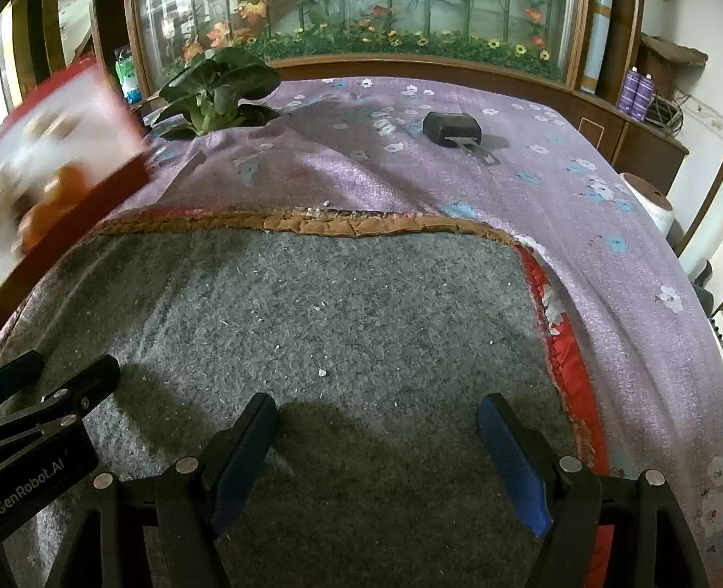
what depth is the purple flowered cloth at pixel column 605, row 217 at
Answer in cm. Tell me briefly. Roughly 20.4 cm from the viewpoint.
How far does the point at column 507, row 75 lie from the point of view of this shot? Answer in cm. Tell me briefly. About 90.3 cm from the camera.
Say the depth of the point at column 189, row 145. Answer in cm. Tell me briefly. 33.0 cm or so.
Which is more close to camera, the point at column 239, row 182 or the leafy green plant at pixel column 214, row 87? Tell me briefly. It looks like the point at column 239, row 182 is nearer.
